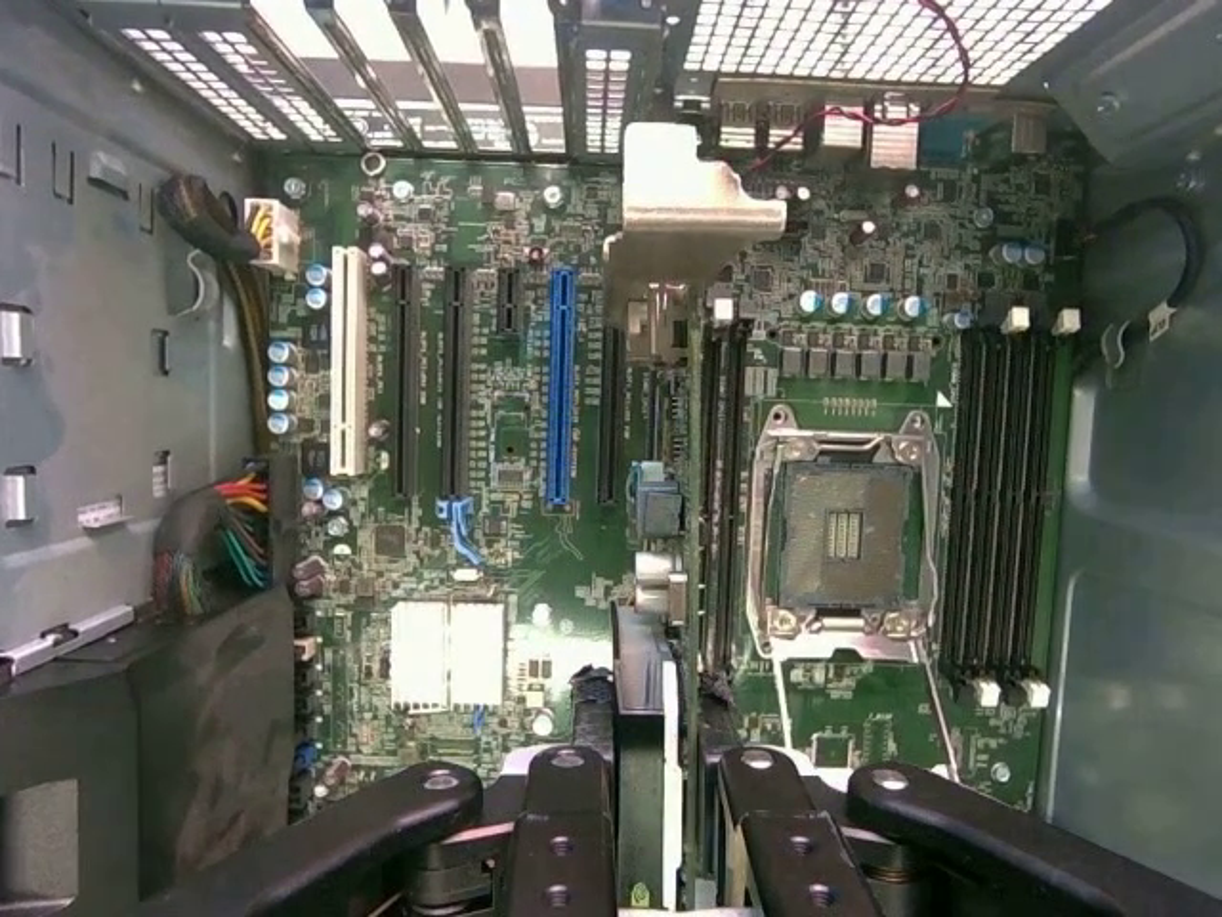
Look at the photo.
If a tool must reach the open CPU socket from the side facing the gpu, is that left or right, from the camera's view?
left

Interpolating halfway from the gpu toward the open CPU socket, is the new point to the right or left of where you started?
right

